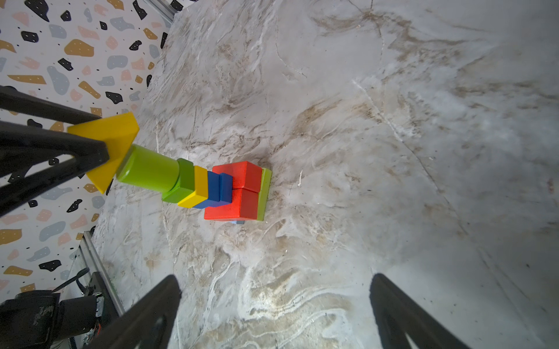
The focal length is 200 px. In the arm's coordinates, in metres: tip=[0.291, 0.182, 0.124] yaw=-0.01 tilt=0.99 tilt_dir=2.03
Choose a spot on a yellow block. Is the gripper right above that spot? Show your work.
Yellow block: pixel (105, 133)
Spot straight below the gripper: (341, 270)
Error right in the picture ≈ -0.103 m
Error up in the picture ≈ 0.087 m
Picture right, in the arm's axes = (cos(yaw), sin(yaw)) = (cos(-0.01), sin(-0.01)) = (1.000, -0.010)
Picture up, in the arm's axes = (-sin(yaw), cos(yaw)) = (0.010, 1.000)
Move = error right × picture right + error up × picture up = -0.103 × (1.000, -0.010) + 0.087 × (0.010, 1.000) = (-0.102, 0.088) m
Target = tip + move = (0.291, 0.182) + (-0.102, 0.088) = (0.189, 0.270) m
Distance to move = √((-0.102)² + 0.088²) = 0.135 m
Lined up (within 0.02 m)? 0.135 ≥ 0.02, so no
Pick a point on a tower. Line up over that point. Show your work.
Tower: pixel (239, 193)
Spot straight below the gripper: (341, 270)
Error right in the picture ≈ -0.088 m
Error up in the picture ≈ 0.071 m
Picture right, in the arm's axes = (cos(yaw), sin(yaw)) = (cos(-0.01), sin(-0.01)) = (1.000, -0.010)
Picture up, in the arm's axes = (-sin(yaw), cos(yaw)) = (0.010, 1.000)
Move = error right × picture right + error up × picture up = -0.088 × (1.000, -0.010) + 0.071 × (0.010, 1.000) = (-0.087, 0.072) m
Target = tip + move = (0.291, 0.182) + (-0.087, 0.072) = (0.204, 0.254) m
Distance to move = √((-0.087)² + 0.072²) = 0.113 m
Lined up to begin with (within 0.02 m)? 0.113 ≥ 0.02, so no
